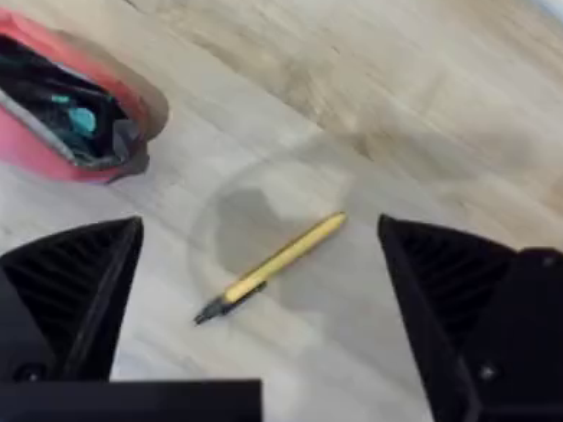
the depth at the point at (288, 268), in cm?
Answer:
Approximately 43.2 centimetres.
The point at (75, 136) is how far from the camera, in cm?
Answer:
Approximately 38.2 centimetres.
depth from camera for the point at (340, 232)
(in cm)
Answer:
Approximately 42.8 centimetres.
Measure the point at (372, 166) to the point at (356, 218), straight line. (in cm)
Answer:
Approximately 4.3 centimetres.
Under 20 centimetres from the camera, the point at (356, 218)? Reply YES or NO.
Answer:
NO.
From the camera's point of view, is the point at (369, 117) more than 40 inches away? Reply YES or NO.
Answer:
NO.
